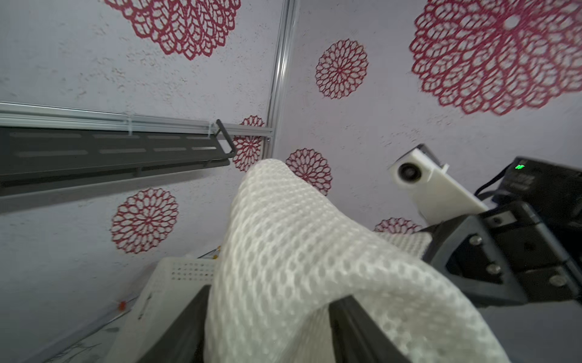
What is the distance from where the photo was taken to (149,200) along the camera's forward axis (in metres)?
0.520

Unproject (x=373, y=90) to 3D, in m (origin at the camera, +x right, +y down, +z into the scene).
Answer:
(0.298, -0.258, 0.624)

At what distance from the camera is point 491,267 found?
158 mm

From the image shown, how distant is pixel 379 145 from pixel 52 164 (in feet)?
2.390

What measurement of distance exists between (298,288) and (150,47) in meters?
0.523

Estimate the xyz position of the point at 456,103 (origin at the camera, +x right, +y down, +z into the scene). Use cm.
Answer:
(46.6, -18.5, 52.7)

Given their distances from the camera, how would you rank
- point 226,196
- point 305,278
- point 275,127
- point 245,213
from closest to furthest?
point 305,278 < point 245,213 < point 226,196 < point 275,127

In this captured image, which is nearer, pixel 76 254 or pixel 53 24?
pixel 53 24

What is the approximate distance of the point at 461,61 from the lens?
50.9cm

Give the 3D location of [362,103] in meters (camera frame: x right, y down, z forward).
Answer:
(0.274, -0.228, 0.648)

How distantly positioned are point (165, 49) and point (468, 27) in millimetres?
713

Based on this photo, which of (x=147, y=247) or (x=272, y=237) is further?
(x=147, y=247)

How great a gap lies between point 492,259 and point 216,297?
20.9 centimetres

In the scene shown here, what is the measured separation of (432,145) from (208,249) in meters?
0.773

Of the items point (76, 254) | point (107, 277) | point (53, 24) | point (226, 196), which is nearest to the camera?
point (53, 24)

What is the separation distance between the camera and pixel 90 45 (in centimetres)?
34.6

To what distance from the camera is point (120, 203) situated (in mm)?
466

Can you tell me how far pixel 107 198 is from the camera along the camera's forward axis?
1.446 feet

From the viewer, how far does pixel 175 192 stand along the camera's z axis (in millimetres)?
571

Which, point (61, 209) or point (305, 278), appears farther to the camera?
point (61, 209)

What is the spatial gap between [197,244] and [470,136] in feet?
2.758

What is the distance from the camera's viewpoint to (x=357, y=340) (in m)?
0.063

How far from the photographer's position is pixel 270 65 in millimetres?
725
